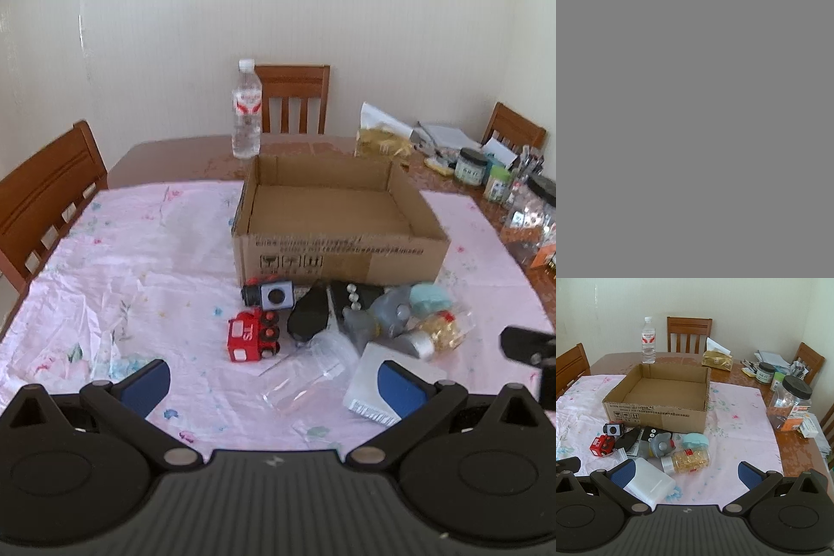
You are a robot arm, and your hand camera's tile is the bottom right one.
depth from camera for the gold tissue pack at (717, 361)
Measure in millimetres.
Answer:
666 millimetres
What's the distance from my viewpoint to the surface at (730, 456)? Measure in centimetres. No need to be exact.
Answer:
35 centimetres
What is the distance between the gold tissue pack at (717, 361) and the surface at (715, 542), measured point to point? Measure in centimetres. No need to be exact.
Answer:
69 centimetres
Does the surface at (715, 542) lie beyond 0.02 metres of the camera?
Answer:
yes
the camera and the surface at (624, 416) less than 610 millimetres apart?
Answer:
yes
